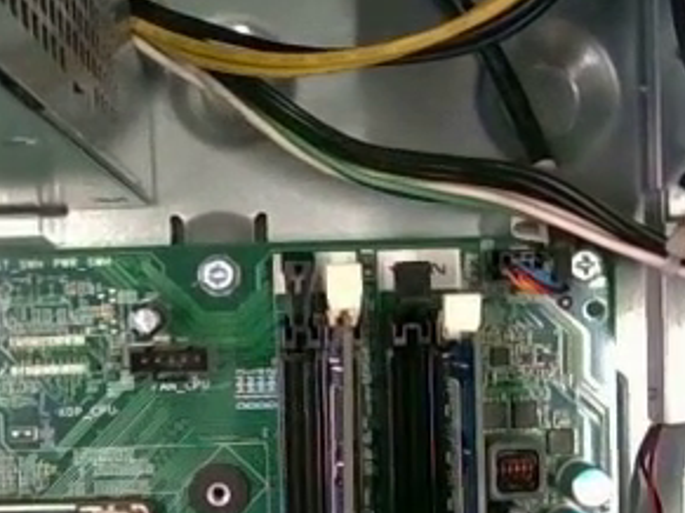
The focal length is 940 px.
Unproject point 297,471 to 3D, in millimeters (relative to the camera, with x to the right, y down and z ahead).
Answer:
(-8, 41, 173)

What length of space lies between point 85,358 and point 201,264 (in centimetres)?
3.0

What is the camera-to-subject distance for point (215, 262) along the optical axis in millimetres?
184

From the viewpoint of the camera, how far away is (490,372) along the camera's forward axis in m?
0.19

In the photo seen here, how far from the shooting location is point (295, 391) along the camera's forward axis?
17.5 centimetres

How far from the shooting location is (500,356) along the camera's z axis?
0.612ft

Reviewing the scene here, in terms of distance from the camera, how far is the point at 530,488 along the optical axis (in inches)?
7.04

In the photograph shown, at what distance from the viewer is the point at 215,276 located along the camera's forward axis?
0.18m

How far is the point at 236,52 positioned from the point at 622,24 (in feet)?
0.28

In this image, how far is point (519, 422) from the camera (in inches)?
7.29

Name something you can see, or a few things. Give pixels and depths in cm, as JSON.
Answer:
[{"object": "board", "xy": [8, 340], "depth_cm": 18.1}, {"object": "ram", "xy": [351, 476], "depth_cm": 16.5}]

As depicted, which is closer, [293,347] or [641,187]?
[293,347]

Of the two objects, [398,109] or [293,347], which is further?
[398,109]

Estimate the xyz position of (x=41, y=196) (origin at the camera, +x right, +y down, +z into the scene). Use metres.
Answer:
(-0.056, -0.011, 0.173)

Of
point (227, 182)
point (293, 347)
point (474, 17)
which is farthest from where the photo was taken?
point (227, 182)

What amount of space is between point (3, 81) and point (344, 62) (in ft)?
0.25

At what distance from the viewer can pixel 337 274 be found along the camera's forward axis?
0.559 ft

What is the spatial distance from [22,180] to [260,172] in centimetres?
5.8
